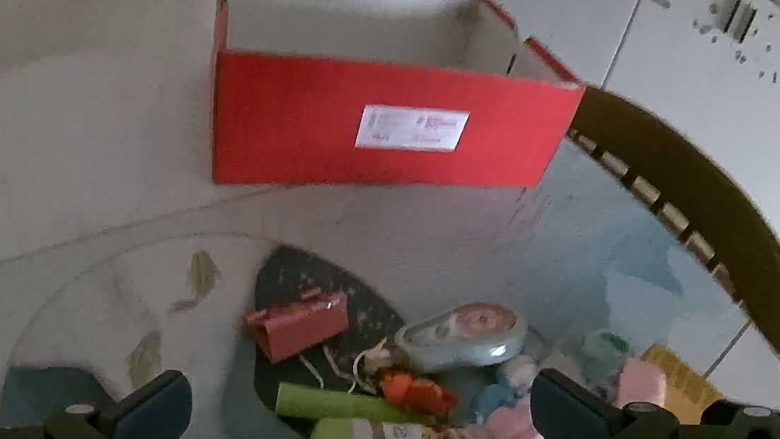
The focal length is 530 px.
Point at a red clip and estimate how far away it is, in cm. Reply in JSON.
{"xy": [301, 326], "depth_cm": 27.0}
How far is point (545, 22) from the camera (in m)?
2.046
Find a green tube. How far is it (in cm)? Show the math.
Position in the image: (326, 404)
Opposite edges: (276, 398), (429, 424)
Size in the image = √((429 − 276)² + (424 − 398)²) = 155 px
Physical size ≈ 7.5 cm
Depth = focal length × physical size / size in the image = 530 × 7.5 / 155 = 25.6 cm
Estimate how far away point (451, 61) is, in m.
0.551
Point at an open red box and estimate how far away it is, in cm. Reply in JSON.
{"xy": [396, 125], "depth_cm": 35.9}
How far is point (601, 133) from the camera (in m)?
0.596
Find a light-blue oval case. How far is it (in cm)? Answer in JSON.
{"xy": [463, 337], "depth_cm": 28.0}
